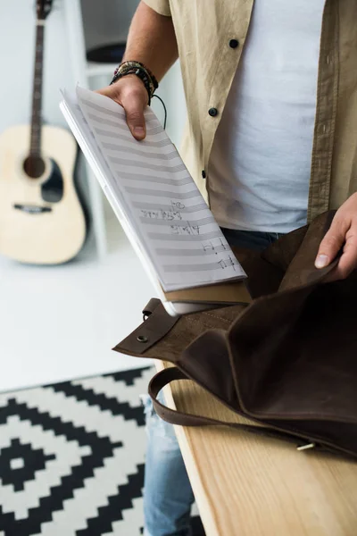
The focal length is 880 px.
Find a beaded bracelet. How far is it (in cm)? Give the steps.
Position in the image: (137, 72)
Edge pixels: (118, 66), (158, 86)
Apparent size = sqrt((158 - 118)**2 + (86 - 66)**2) = 45 px
True size ~ 7.0 cm
Distance = focal length * true size / apparent size = 880 * 7.0 / 45 = 136.9 cm
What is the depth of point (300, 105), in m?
1.294
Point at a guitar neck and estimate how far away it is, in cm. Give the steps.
Position in the image: (37, 90)
Edge pixels: (35, 154), (40, 20)
Apparent size = sqrt((40 - 35)**2 + (154 - 20)**2) = 134 px
True size ~ 38.8 cm
Distance = focal length * true size / apparent size = 880 * 38.8 / 134 = 254.8 cm
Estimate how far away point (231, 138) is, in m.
1.377
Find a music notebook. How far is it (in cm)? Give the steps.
Position in the image: (156, 205)
Edge pixels: (78, 87), (220, 301)
Apparent size = sqrt((220 - 78)**2 + (301 - 87)**2) = 257 px
True size ~ 32.6 cm
Distance = focal length * true size / apparent size = 880 * 32.6 / 257 = 111.6 cm
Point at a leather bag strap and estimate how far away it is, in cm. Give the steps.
Position in the image: (203, 420)
Edge pixels: (148, 389), (300, 447)
Apparent size = sqrt((300 - 148)**2 + (447 - 389)**2) = 163 px
True size ~ 19.2 cm
Distance = focal length * true size / apparent size = 880 * 19.2 / 163 = 103.7 cm
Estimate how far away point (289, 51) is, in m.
1.268
